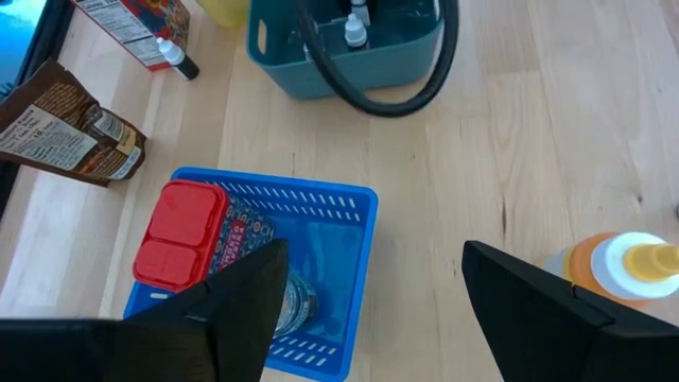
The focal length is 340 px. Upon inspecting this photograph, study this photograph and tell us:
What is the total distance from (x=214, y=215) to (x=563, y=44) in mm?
302

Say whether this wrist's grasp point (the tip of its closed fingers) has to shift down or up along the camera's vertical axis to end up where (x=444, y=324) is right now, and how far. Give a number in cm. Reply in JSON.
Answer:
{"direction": "down", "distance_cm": 6.9}

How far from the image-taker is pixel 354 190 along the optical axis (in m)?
0.215

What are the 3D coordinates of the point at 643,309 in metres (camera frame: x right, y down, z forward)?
(0.188, 0.072, 0.212)

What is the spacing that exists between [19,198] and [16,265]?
0.073 meters

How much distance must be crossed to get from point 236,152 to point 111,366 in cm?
29.2

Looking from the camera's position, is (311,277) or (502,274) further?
(311,277)

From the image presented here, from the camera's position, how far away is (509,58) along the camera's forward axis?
286 millimetres

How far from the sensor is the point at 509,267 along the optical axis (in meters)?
0.082

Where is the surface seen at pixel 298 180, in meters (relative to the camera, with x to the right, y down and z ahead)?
(-0.029, -0.009, 0.226)

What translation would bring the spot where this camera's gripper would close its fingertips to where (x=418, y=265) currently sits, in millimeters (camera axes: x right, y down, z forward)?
(45, 33, 139)

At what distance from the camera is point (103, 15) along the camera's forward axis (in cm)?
30.2

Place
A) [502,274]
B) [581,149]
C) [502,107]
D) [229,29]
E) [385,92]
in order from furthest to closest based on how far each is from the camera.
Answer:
[229,29] → [385,92] → [502,107] → [581,149] → [502,274]

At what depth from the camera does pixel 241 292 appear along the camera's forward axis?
0.070 meters

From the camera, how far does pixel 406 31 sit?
313mm

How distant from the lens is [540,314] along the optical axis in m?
0.070

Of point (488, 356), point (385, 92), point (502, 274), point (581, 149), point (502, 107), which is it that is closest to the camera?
point (502, 274)

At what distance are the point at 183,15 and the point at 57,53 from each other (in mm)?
178

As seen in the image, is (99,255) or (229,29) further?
(229,29)

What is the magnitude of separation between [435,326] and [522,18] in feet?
0.879

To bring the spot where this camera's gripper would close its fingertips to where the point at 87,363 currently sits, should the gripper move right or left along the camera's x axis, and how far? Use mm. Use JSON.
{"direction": "left", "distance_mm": 37}

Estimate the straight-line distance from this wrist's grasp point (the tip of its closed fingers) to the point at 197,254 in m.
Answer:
0.129

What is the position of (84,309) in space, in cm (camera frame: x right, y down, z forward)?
(-22.5, 10.0, 29.6)

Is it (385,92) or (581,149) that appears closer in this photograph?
(581,149)

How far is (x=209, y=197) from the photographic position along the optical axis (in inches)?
8.11

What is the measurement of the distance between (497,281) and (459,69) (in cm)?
25.2

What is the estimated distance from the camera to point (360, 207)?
23.1cm
